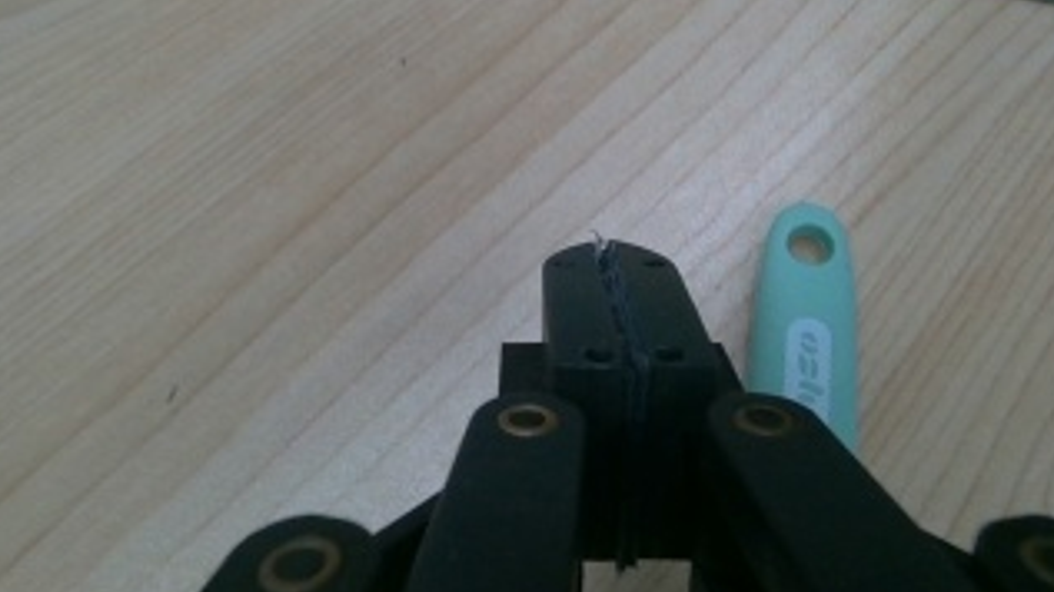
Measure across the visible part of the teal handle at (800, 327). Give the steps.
Physical size: about 1.7 cm
Opposite edges: (753, 327), (856, 327)
Apparent size = 856 - 753 = 103 px
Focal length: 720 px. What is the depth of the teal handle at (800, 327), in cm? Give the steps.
Distance from the camera = focal length * physical size / apparent size = 720 * 1.7 / 103 = 11.9 cm
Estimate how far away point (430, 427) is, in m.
0.125
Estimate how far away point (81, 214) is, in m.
0.147
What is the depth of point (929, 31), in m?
0.144
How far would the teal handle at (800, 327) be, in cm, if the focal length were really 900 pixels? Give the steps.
Distance from the camera = focal length * physical size / apparent size = 900 * 1.7 / 103 = 14.9 cm
